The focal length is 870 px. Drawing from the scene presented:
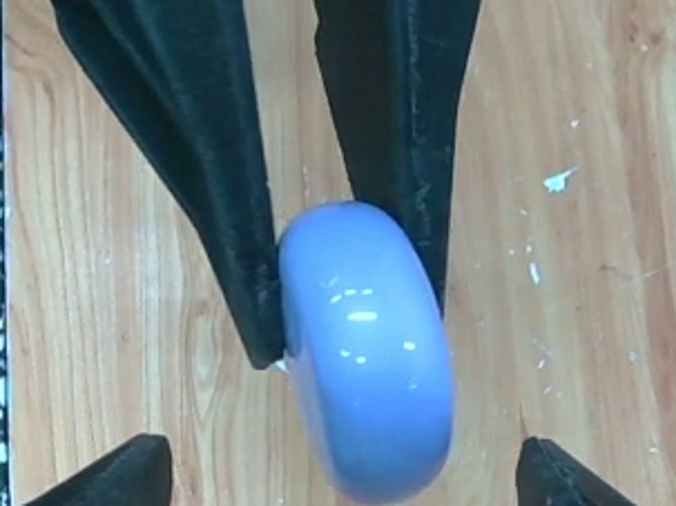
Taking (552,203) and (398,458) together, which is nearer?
(398,458)

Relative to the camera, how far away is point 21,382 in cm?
33.0

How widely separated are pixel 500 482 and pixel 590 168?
0.141m

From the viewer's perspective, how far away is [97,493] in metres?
0.114

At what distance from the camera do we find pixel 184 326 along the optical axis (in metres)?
0.342

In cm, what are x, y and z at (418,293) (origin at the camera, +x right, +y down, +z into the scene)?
(1.2, 0.6, 13.1)

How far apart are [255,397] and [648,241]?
0.180 m

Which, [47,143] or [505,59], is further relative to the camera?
[505,59]

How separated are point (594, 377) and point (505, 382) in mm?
38

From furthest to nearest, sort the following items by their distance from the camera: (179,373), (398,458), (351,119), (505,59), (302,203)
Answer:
(505,59) > (302,203) > (179,373) > (351,119) > (398,458)

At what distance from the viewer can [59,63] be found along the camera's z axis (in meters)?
0.364

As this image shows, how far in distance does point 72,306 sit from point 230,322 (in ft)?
0.199

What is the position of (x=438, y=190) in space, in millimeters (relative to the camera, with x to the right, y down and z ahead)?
(16, -10, 137)

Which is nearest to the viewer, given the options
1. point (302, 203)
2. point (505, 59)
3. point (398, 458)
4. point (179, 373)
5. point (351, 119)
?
point (398, 458)

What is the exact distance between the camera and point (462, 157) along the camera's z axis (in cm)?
37.1

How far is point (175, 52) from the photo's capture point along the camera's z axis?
12.1 centimetres

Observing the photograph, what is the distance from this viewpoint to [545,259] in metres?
0.364

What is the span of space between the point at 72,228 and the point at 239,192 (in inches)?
9.20

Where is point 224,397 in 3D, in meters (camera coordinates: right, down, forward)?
(-0.044, 0.057, 0.336)

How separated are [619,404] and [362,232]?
0.254 meters

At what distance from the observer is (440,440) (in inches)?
5.07

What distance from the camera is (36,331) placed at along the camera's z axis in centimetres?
33.6

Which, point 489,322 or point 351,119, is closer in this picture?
point 351,119
